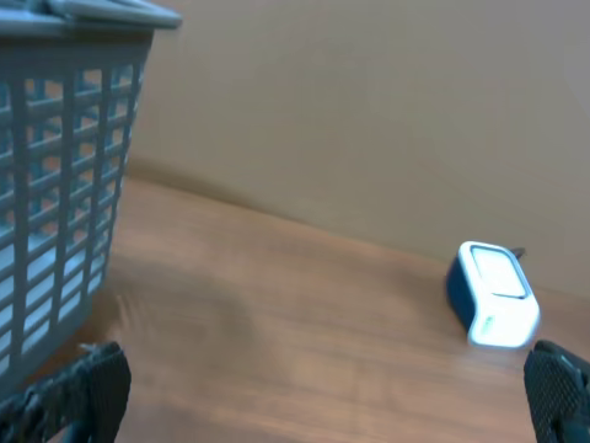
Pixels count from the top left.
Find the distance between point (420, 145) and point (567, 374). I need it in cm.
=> 54.6
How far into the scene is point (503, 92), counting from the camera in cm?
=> 53.1
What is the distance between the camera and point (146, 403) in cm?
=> 33.2
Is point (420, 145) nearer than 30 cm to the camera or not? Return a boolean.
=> false
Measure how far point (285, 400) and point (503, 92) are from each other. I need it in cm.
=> 48.4
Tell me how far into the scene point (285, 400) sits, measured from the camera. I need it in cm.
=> 36.0
